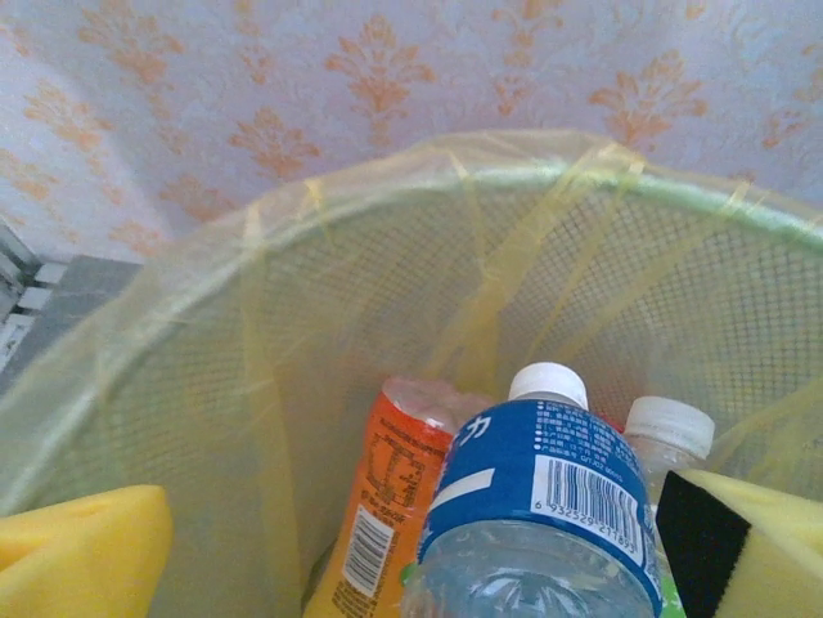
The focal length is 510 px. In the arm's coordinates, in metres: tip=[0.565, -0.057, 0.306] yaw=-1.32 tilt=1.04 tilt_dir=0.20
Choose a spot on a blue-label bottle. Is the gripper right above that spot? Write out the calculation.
Blue-label bottle: at (540, 496)
Going straight down, the gripper lands at: (389, 573)
Error right in the image ≈ 0.035 m
Error up in the image ≈ 0.009 m
Image right, in the arm's axes = (cos(yaw), sin(yaw)) = (cos(-1.32), sin(-1.32)) = (0.248, -0.969)
Image up, in the arm's axes = (-sin(yaw), cos(yaw)) = (0.969, 0.248)
Move = error right × image right + error up × image up = 0.035 × (0.248, -0.969) + 0.009 × (0.969, 0.248) = (0.017, -0.032) m
New position = tip + move = (0.565, -0.057) + (0.017, -0.032) = (0.582, -0.089) m
Length of the move = √(0.017² + (-0.032)²) = 0.036 m
Lined up (within 0.02 m)? 0.036 ≥ 0.02, so no
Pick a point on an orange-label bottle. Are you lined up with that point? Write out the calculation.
Orange-label bottle: at (386, 496)
Going straight down, the gripper lands at: (389, 573)
Error right in the image ≈ -0.002 m
Error up in the image ≈ 0.026 m
Image right, in the arm's axes = (cos(yaw), sin(yaw)) = (cos(-1.32), sin(-1.32)) = (0.248, -0.969)
Image up, in the arm's axes = (-sin(yaw), cos(yaw)) = (0.969, 0.248)
Move = error right × image right + error up × image up = -0.002 × (0.248, -0.969) + 0.026 × (0.969, 0.248) = (0.025, 0.008) m
New position = tip + move = (0.565, -0.057) + (0.025, 0.008) = (0.590, -0.049) m
Length of the move = √(0.025² + 0.008²) = 0.026 m
Lined up (within 0.02 m)? 0.026 ≥ 0.02, so no
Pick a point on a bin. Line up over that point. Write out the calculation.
Bin: at (373, 283)
Going straight down, the gripper lands at: (389, 573)
Error right in the image ≈ -0.009 m
Error up in the image ≈ 0.077 m
Image right, in the arm's axes = (cos(yaw), sin(yaw)) = (cos(-1.32), sin(-1.32)) = (0.248, -0.969)
Image up, in the arm's axes = (-sin(yaw), cos(yaw)) = (0.969, 0.248)
Move = error right × image right + error up × image up = -0.009 × (0.248, -0.969) + 0.077 × (0.969, 0.248) = (0.072, 0.028) m
New position = tip + move = (0.565, -0.057) + (0.072, 0.028) = (0.637, -0.029) m
Length of the move = √(0.072² + 0.028²) = 0.077 m
Already lined up (within 0.02 m)? 0.077 ≥ 0.02, so no
